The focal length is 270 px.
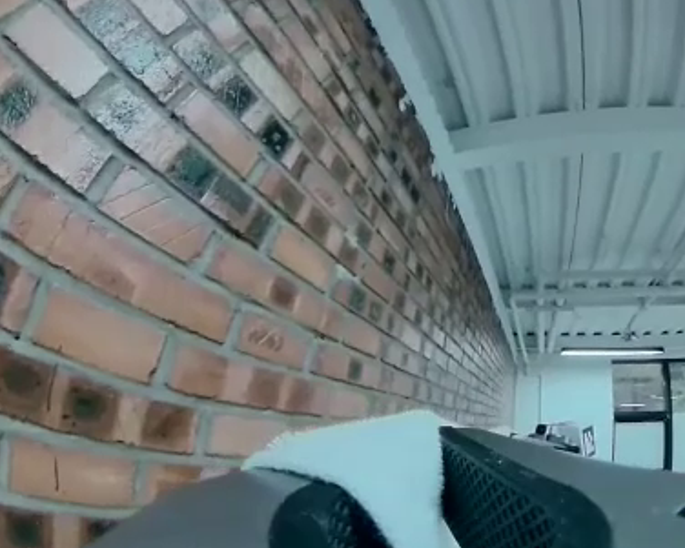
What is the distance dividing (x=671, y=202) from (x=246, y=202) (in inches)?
82.97

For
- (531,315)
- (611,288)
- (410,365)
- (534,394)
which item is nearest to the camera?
(410,365)

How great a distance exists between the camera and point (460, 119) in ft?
3.829

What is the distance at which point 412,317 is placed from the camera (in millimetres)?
668

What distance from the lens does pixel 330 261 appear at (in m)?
0.449

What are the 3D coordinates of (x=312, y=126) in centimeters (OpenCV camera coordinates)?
(-5.6, -23.3, 42.6)

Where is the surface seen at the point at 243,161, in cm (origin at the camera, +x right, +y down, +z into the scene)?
(-12.5, -13.6, 33.7)

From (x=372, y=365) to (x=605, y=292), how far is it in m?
2.335

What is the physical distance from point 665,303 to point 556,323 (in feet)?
3.639

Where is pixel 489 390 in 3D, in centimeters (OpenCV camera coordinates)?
(91.1, 76.2, 150.1)

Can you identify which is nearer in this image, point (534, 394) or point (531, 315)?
point (531, 315)

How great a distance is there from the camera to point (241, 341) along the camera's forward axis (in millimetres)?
322

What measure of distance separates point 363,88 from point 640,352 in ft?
12.141

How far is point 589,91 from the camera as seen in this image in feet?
2.439

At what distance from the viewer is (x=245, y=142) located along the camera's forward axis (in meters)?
0.337

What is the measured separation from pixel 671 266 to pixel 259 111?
2.678m

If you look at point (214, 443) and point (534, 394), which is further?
point (534, 394)

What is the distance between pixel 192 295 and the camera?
28.4 centimetres

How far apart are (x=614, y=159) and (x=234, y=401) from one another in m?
1.760

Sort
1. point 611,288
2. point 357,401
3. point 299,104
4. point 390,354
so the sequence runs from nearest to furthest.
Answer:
point 299,104
point 357,401
point 390,354
point 611,288

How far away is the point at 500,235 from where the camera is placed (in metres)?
1.782

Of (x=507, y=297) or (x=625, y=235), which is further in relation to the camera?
(x=507, y=297)

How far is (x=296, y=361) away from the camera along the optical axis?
380mm
